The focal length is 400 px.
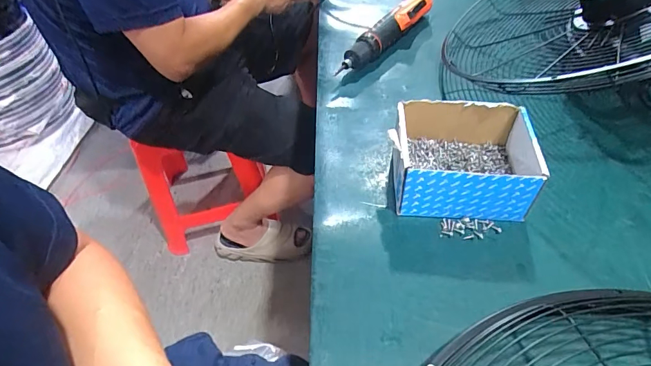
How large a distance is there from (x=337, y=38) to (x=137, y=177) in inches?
44.95

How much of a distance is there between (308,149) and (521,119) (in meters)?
0.52

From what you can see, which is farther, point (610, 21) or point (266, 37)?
point (266, 37)

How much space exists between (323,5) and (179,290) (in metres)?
0.89

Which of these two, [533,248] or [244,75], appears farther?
[244,75]

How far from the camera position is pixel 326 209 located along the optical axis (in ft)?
1.42

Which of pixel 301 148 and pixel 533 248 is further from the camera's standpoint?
pixel 301 148

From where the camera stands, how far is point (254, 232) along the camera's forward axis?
1.16 metres

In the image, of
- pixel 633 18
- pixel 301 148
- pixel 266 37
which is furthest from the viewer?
pixel 266 37

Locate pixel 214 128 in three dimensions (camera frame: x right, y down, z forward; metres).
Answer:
(-0.234, -0.115, 0.844)

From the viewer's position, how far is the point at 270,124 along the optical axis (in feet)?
2.88

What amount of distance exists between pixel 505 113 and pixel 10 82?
1540 mm

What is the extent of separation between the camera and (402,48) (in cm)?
62.7

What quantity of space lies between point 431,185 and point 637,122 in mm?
310

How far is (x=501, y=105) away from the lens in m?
0.42

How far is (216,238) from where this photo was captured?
122.9cm

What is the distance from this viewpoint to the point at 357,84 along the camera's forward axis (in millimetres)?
570

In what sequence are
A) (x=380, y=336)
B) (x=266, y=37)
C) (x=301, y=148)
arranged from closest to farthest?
(x=380, y=336), (x=301, y=148), (x=266, y=37)

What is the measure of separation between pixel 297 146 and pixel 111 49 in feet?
1.30

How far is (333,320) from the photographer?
1.172 ft

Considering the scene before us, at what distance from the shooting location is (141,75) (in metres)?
0.76

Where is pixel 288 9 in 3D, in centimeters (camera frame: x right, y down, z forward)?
(-8.8, -40.8, 92.7)

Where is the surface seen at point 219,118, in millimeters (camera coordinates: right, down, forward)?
(-224, -136, 849)
